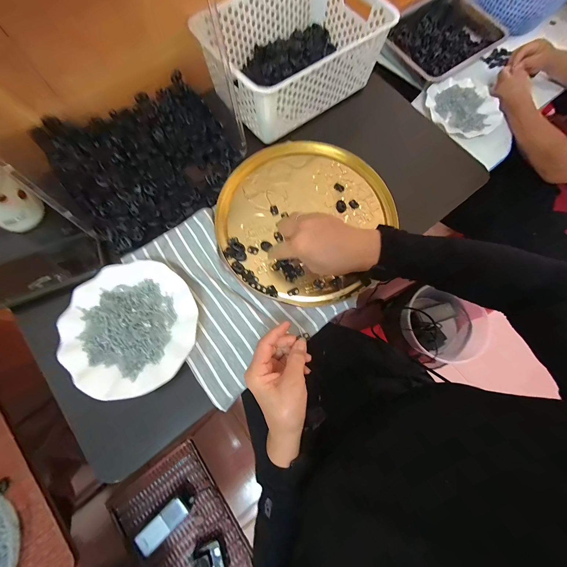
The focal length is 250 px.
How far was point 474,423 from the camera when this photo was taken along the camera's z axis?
380mm

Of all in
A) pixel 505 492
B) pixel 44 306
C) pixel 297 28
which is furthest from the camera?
pixel 297 28

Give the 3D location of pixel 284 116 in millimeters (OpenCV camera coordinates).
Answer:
(2, -294, 445)

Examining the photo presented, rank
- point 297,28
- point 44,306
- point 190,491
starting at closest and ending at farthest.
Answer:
1. point 44,306
2. point 297,28
3. point 190,491

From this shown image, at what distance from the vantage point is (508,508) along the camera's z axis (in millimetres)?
323

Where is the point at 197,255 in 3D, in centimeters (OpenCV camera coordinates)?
(-13.9, -4.5, 41.0)

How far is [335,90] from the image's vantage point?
0.48 meters

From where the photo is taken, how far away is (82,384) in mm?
332

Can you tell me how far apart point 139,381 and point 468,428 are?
48.2 centimetres

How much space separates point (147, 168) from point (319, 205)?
29.8 centimetres

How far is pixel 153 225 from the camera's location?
16.36 inches

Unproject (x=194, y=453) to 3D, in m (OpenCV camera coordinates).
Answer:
(-0.250, 0.475, 0.709)

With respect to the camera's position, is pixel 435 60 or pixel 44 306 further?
pixel 435 60

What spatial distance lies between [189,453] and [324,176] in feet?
2.58

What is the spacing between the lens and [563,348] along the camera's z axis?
0.31m

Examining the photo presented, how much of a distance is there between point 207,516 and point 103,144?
2.913 ft

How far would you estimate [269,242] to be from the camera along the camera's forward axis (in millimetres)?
413

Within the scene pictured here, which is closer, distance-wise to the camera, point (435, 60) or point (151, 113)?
point (151, 113)

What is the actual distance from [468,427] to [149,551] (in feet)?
2.51

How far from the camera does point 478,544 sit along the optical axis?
0.31 metres

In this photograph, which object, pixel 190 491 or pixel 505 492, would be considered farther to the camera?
pixel 190 491

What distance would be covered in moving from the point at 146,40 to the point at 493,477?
34.92 inches

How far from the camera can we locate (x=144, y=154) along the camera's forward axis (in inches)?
16.81
